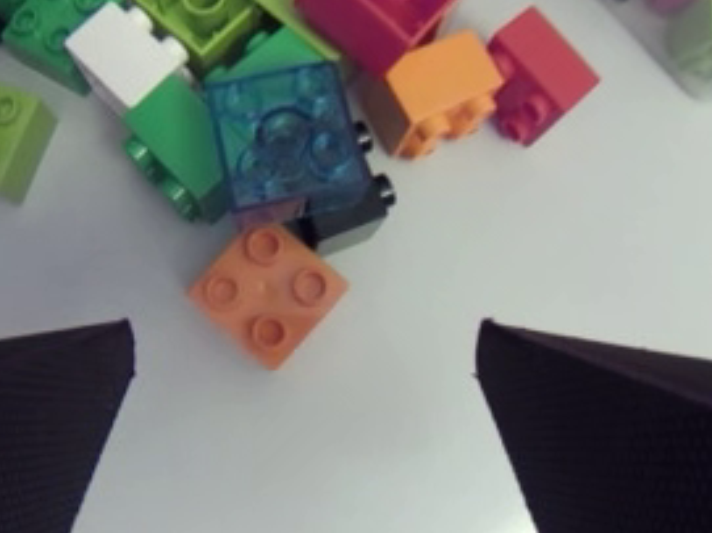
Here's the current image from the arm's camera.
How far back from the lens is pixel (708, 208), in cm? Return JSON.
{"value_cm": 20}
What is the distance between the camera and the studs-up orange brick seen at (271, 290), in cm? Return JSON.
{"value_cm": 15}
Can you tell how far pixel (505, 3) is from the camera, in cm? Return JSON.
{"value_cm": 20}
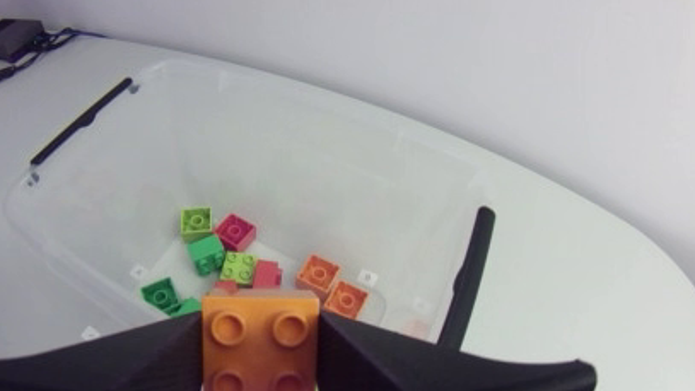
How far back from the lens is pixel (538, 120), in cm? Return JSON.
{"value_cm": 49}
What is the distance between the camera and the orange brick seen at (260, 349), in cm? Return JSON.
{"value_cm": 9}
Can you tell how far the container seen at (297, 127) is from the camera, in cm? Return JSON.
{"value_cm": 28}
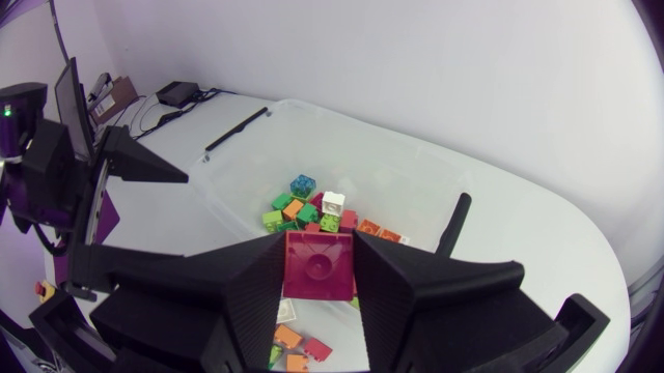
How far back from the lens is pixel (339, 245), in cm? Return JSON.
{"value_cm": 10}
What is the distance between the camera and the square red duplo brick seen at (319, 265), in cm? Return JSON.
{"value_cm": 10}
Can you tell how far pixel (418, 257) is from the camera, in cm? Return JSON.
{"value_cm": 6}
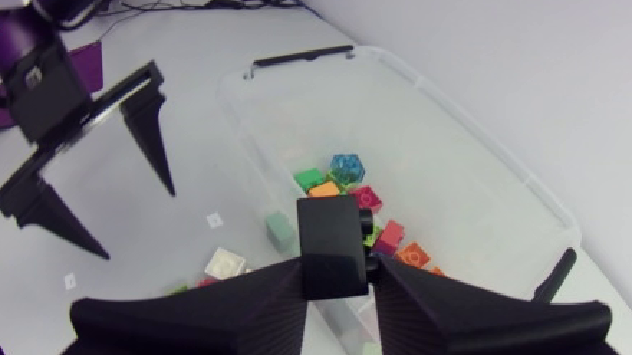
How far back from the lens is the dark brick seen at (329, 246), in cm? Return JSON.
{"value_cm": 11}
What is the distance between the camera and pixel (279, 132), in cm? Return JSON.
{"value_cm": 33}
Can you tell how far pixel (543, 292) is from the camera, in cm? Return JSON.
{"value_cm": 15}
